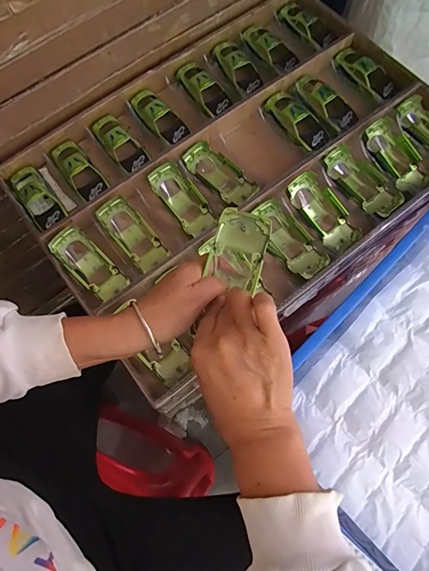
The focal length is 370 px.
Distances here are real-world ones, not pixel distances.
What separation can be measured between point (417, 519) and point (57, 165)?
71.3 centimetres

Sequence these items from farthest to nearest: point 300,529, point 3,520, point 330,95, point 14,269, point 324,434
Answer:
point 14,269 → point 330,95 → point 324,434 → point 3,520 → point 300,529

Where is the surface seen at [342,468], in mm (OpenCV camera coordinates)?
(156, 223, 451)

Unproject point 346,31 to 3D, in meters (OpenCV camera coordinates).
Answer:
(0.242, -0.465, 0.676)

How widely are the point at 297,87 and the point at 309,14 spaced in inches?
7.18

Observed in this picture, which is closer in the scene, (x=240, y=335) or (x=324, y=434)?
(x=240, y=335)

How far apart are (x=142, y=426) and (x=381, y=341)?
590 millimetres

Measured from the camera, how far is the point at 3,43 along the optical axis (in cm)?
47.2

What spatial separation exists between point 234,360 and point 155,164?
396mm

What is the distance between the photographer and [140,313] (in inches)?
12.96

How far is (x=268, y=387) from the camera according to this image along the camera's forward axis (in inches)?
11.21

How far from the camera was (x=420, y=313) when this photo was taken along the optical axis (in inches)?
20.76

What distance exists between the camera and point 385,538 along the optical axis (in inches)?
17.14

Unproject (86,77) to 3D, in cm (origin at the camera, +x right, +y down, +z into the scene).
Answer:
(-20.2, -32.8, 58.1)

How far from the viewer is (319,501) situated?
248 millimetres

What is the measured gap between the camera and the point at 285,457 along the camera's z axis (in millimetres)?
264

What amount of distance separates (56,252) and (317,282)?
38.4cm

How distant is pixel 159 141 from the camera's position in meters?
0.595

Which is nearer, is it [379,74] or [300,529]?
[300,529]

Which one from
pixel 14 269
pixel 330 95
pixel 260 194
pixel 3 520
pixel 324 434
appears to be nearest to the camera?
pixel 3 520

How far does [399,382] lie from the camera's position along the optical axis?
494mm

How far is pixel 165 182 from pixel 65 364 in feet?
1.184

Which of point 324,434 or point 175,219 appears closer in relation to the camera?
point 324,434
